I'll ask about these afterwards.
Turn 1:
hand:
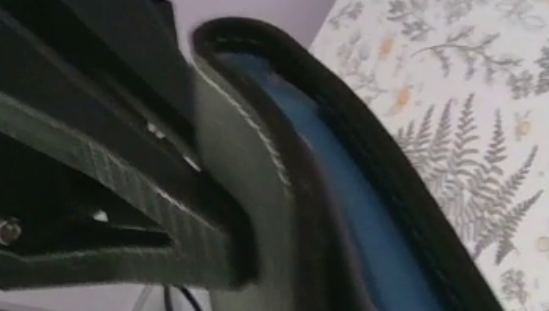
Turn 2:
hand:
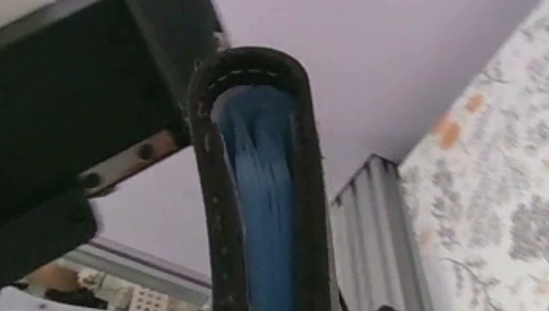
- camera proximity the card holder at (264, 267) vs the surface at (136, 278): the card holder at (264, 267)
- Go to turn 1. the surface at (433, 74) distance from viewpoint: 487 mm
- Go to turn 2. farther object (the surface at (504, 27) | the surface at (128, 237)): the surface at (128, 237)
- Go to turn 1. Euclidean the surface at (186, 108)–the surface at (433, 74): 377 mm
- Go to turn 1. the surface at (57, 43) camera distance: 154 mm
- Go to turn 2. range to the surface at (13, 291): 499 mm
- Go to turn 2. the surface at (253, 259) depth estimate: 79 mm
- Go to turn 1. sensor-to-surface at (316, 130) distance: 94 mm
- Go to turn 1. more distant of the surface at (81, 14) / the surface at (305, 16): the surface at (305, 16)
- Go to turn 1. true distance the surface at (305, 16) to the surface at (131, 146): 585 mm
